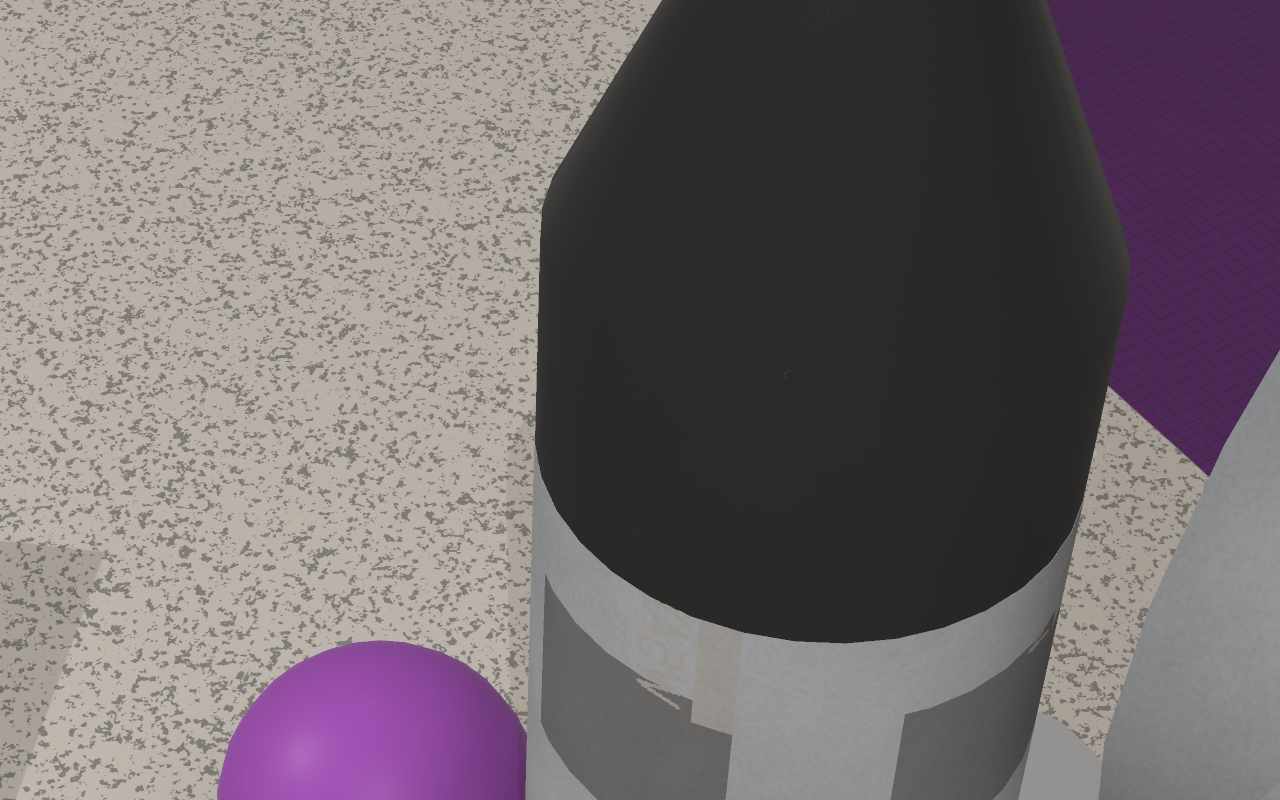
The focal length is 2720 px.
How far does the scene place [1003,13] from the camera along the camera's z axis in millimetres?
312

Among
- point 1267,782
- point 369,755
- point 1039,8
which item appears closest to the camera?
point 1039,8

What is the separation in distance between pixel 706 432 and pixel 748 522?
14 mm

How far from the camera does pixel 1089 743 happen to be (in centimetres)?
53.3

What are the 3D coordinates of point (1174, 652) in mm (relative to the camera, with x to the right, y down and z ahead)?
(69, 33, 353)

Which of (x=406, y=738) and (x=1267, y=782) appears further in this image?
(x=406, y=738)

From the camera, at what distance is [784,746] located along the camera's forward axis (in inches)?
14.18

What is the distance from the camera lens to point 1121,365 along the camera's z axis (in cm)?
190.6

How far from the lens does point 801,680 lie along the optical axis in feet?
1.152

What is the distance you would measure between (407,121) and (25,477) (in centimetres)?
14.8

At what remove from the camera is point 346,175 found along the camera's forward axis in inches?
25.78

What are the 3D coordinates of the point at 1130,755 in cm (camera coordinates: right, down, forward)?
(6.6, 4.7, 36.3)

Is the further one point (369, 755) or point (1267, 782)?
point (369, 755)

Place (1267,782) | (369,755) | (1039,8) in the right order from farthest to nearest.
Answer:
(369,755) → (1267,782) → (1039,8)

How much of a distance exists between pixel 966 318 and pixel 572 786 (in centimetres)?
10.8

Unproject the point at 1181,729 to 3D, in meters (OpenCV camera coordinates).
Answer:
(0.071, 0.043, 0.357)

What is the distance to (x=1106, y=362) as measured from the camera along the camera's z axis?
34.2 centimetres

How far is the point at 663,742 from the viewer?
1.206 ft

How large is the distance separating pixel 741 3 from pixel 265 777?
0.644ft

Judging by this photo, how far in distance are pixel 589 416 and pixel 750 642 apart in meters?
0.036

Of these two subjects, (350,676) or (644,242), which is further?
(350,676)

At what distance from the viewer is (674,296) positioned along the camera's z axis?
0.323m
